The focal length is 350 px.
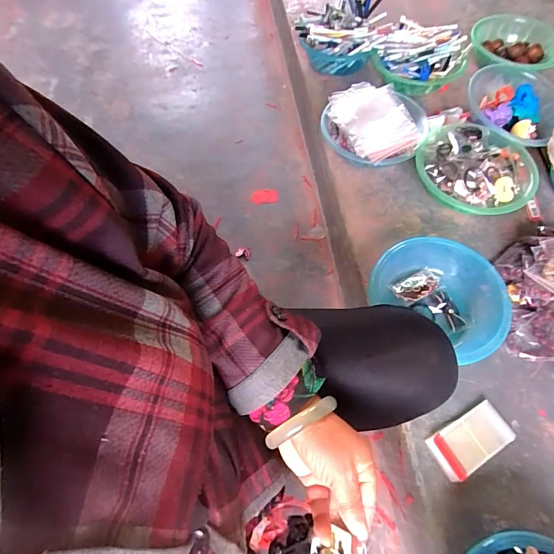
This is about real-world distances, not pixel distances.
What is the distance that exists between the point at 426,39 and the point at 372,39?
0.426 ft

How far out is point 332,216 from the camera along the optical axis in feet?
2.788

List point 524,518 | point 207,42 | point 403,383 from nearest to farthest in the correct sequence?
point 403,383, point 524,518, point 207,42

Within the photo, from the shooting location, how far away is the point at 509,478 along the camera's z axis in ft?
1.748

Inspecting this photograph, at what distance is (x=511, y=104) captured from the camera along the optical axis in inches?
31.02

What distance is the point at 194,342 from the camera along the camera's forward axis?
0.245m

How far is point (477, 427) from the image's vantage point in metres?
0.555

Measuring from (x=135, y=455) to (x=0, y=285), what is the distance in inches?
4.21

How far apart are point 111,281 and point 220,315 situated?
13.7 cm

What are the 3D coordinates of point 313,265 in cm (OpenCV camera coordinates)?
(9.7, -3.1, 90.0)

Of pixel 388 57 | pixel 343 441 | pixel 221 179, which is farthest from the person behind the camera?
pixel 221 179

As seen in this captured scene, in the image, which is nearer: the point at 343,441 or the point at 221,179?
the point at 343,441

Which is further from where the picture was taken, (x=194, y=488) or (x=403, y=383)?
(x=403, y=383)

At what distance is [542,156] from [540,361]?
46.2cm

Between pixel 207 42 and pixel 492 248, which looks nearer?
pixel 492 248

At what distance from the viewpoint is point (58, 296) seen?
177 mm

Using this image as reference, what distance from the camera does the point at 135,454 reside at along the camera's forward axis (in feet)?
0.614

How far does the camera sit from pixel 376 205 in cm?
75.3

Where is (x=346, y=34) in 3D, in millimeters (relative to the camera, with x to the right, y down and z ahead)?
(175, -609, 841)

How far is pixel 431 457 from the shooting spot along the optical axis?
0.546 metres

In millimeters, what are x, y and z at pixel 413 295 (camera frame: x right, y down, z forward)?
(254, 34, 640)

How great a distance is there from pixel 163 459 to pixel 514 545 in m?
0.488

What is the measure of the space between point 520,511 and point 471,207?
50.6 cm
